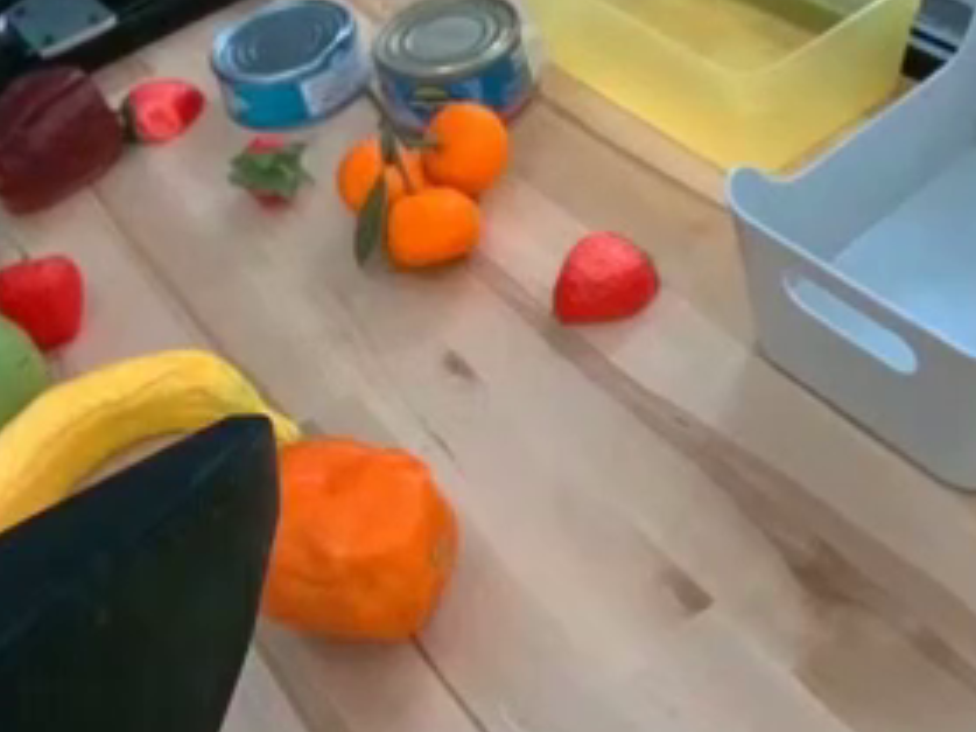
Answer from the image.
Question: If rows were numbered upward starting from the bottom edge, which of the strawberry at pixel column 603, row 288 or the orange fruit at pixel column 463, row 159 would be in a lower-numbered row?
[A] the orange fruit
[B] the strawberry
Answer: [B] the strawberry

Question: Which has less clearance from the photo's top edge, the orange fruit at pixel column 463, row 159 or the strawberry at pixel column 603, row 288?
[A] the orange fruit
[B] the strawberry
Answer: [A] the orange fruit

